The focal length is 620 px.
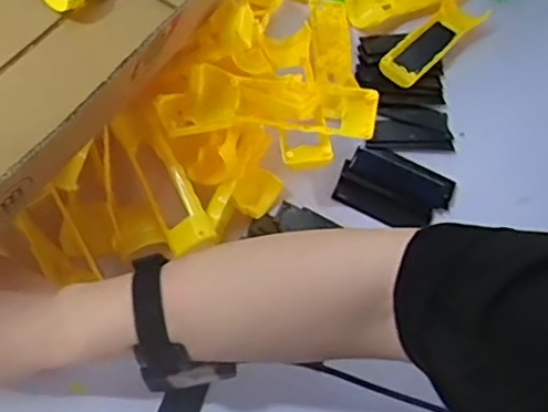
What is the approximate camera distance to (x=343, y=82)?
0.682m

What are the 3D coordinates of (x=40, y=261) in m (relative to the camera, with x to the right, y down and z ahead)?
(-0.200, 0.048, 0.508)

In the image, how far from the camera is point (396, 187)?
25.24 inches

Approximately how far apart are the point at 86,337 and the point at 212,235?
15.1cm

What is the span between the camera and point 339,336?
387 mm

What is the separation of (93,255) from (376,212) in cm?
27.9

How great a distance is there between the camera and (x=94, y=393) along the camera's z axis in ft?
1.615

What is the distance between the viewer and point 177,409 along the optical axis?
0.500 m

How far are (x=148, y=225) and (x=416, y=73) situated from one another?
34.9 centimetres

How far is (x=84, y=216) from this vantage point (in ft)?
1.722

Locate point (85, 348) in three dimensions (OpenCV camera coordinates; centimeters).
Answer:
(-12.5, 9.4, 40.2)

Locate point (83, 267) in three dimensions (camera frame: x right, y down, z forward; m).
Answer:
(-0.165, 0.053, 0.520)

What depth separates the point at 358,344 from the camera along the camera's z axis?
0.385 m

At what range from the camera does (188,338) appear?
401 mm

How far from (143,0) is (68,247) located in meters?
0.240

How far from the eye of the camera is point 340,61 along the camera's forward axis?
2.309ft

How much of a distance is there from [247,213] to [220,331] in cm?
19.3

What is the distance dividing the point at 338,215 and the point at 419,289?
0.287 meters
